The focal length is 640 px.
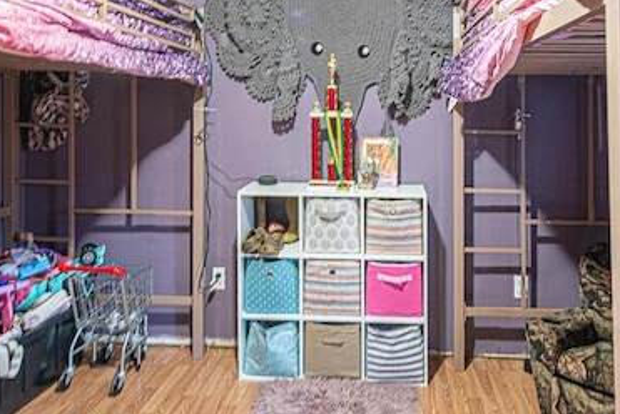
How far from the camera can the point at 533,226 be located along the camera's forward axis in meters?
3.66

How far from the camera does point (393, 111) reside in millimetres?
3616

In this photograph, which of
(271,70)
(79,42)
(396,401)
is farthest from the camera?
(271,70)

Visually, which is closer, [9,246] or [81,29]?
[81,29]

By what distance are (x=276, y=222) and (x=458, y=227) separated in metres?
0.97

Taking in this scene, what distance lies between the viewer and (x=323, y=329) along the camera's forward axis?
10.8 feet

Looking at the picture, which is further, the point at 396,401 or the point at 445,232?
the point at 445,232

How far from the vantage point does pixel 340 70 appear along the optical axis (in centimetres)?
358

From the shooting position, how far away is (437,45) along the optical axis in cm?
354

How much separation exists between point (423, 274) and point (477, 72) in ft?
3.73

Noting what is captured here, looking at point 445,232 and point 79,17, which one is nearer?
point 79,17

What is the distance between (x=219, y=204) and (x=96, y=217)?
756 mm

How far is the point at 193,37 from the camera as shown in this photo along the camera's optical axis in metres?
3.47

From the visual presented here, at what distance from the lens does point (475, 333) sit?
372 cm

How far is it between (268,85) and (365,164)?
28.1 inches

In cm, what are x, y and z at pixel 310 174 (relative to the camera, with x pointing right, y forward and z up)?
(-1, 367, 19)

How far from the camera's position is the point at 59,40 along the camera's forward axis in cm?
204

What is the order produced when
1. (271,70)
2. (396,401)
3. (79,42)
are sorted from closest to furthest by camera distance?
(79,42) < (396,401) < (271,70)

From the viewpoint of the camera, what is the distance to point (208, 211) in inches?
145

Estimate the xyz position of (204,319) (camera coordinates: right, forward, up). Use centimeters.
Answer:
(-61, 369, -65)

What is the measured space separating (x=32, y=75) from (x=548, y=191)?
2.98 m

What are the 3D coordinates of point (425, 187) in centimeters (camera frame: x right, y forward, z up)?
(64, 365, 11)

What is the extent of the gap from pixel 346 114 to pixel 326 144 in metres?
0.24
